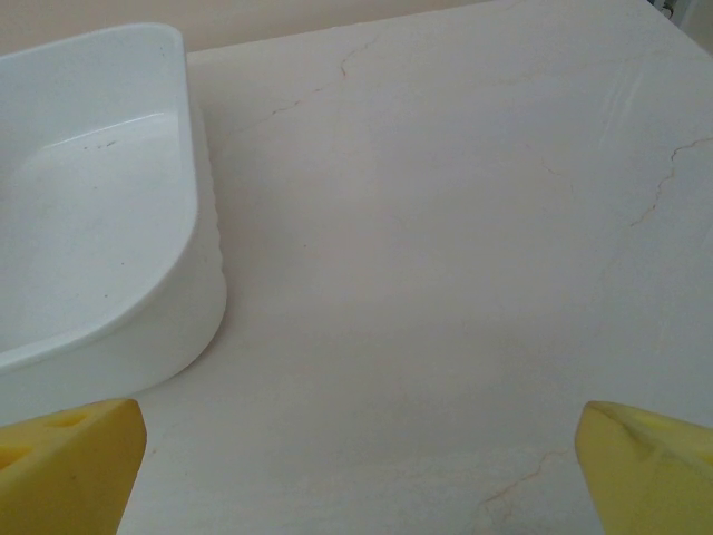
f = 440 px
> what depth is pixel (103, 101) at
12.0 inches
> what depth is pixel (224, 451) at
6.8 inches
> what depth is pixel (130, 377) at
6.7 inches
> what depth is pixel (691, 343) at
6.8 inches
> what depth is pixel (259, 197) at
10.2 inches
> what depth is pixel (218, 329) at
8.1 inches
